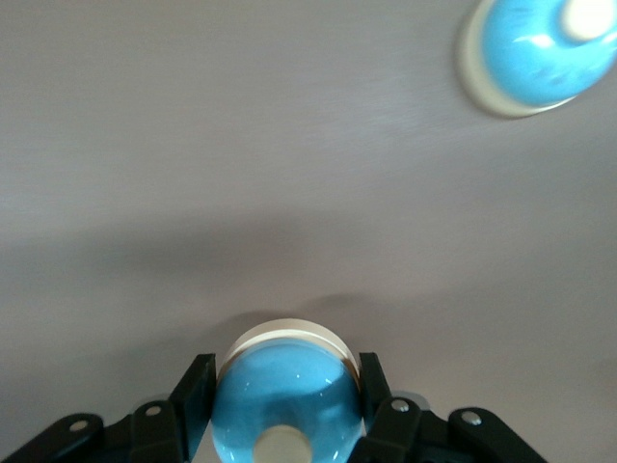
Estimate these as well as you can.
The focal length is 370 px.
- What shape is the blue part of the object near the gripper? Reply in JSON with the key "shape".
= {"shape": "dome"}
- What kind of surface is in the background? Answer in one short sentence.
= It is a plain, smooth grey surface.
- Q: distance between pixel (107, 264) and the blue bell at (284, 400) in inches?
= 5
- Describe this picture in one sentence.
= A black two-fingered gripper is around a shiny blue dome-shaped object with a pale rim and a pale knob, and a similar object is partly visible in the top right corner.
